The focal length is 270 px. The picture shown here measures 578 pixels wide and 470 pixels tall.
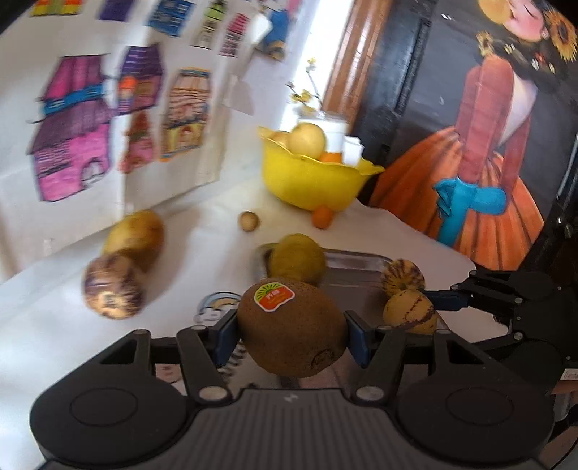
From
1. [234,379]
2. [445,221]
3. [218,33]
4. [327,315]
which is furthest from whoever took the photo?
[445,221]

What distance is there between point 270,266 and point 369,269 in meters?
0.147

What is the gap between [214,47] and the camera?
229 mm

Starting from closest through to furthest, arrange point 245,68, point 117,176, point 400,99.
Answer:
point 117,176 < point 245,68 < point 400,99

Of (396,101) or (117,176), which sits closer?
(117,176)

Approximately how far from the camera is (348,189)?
0.393m

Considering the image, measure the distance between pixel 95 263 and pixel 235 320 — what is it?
0.381ft

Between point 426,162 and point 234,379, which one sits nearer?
point 234,379

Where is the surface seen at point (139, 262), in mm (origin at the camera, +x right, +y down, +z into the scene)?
(-128, 10, 201)

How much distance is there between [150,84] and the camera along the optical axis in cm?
18.3

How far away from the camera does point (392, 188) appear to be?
0.729 meters

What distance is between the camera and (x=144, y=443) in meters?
0.038

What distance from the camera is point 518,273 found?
0.579 ft

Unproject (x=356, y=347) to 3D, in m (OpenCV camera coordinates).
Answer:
(0.030, 0.045, 0.116)

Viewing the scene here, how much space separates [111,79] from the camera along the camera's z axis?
0.142m

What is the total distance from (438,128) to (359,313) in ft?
2.051

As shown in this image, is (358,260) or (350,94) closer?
(358,260)

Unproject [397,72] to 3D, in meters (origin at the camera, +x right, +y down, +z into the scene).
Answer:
(0.292, -0.484, 0.569)

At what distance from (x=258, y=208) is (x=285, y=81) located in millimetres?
252

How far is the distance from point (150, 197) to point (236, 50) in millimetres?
213

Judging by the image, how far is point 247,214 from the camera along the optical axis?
330 mm

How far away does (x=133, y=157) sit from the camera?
205 millimetres
